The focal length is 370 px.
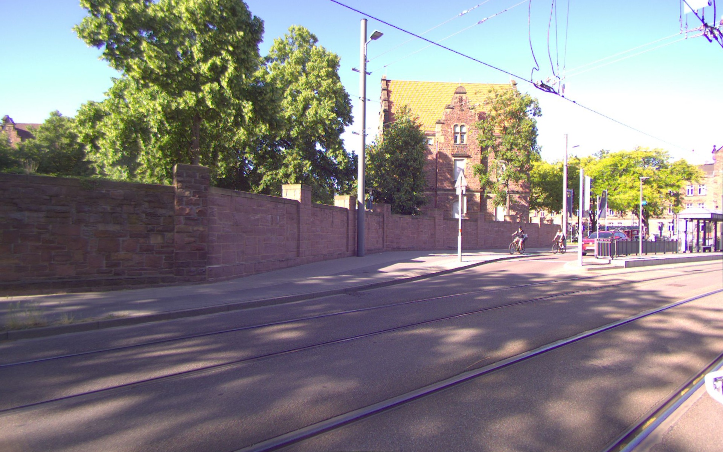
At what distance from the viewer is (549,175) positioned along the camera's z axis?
2373 inches

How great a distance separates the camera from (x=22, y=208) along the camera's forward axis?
23.9 feet

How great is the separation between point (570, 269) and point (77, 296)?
15.2m

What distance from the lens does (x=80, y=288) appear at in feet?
25.4

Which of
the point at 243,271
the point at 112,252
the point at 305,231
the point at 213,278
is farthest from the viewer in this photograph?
the point at 305,231

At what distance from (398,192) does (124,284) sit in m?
18.6

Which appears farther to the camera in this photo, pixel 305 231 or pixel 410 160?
pixel 410 160

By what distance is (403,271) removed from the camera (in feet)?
38.9

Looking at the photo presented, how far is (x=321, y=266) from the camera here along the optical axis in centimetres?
1239

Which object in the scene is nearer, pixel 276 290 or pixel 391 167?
pixel 276 290

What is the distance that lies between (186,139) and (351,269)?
1411cm

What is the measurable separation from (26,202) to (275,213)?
5897mm

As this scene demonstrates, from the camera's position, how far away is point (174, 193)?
8713 millimetres

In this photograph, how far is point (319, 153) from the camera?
34.0 meters

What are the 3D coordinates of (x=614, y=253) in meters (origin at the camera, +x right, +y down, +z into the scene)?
(13.64, 1.28, 20.22)

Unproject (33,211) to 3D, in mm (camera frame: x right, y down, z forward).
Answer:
(-6609, -337, 7416)

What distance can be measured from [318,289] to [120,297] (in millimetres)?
3916

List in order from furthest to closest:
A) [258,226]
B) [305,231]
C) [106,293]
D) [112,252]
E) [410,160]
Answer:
1. [410,160]
2. [305,231]
3. [258,226]
4. [112,252]
5. [106,293]

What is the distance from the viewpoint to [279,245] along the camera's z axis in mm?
12029

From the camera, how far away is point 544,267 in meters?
14.5

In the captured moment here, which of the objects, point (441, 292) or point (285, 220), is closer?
point (441, 292)

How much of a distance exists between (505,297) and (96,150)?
16.1m

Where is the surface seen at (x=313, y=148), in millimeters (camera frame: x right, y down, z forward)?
(-4568, -6879, 32987)
